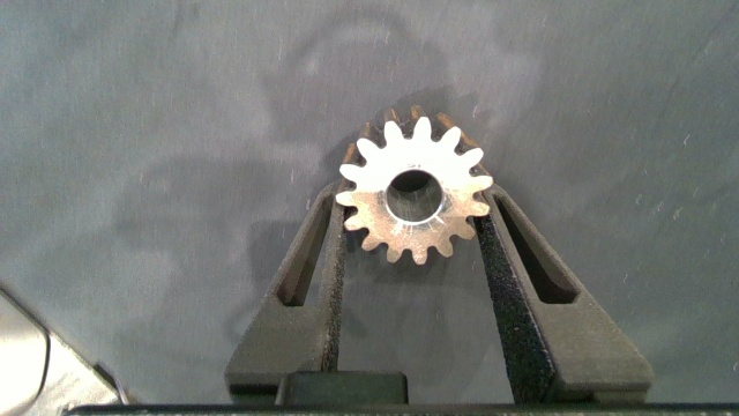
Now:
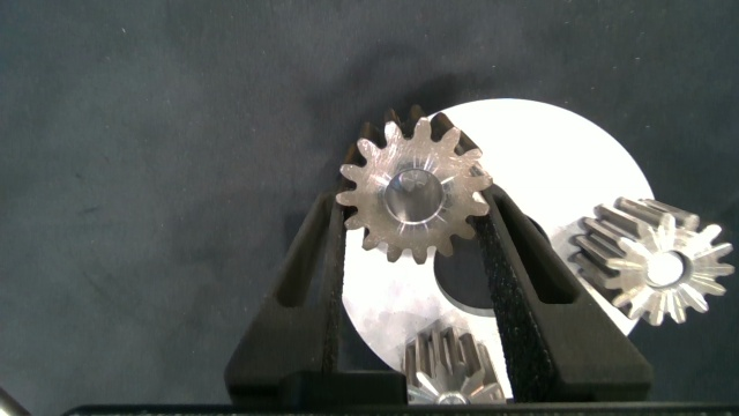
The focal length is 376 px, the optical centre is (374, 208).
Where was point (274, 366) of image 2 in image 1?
on the gripper
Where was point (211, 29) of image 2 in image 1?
out of view
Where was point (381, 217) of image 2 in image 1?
moved
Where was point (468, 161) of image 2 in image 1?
moved
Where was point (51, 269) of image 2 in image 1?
out of view
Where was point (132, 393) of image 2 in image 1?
out of view
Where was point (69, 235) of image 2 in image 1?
out of view
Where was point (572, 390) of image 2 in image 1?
on the gripper
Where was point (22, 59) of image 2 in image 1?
out of view
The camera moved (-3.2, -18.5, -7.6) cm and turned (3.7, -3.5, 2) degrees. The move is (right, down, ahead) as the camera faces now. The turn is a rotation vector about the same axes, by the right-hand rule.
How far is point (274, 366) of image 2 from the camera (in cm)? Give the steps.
Match in image 1: it moves with the camera, so can't triangulate
Depth by eye ≈ 6.6 cm
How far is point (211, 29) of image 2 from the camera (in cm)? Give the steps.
Match in image 1: out of view, so can't triangulate
Depth by eye ≈ 15.4 cm
